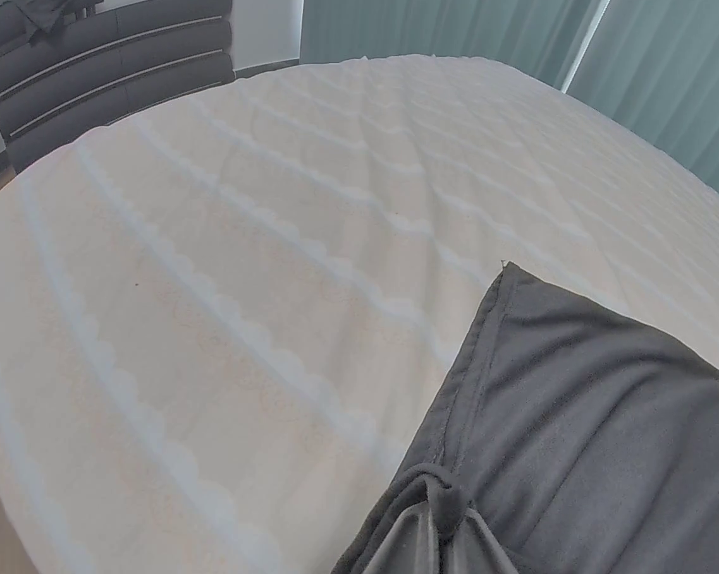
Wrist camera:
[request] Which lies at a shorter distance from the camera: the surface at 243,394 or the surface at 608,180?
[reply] Looks like the surface at 243,394.
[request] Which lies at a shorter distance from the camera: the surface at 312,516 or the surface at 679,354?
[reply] Looks like the surface at 312,516.
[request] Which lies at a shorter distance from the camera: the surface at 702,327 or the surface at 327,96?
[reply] Looks like the surface at 702,327.
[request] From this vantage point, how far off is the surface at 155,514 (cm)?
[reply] Roughly 12.8cm from the viewpoint.
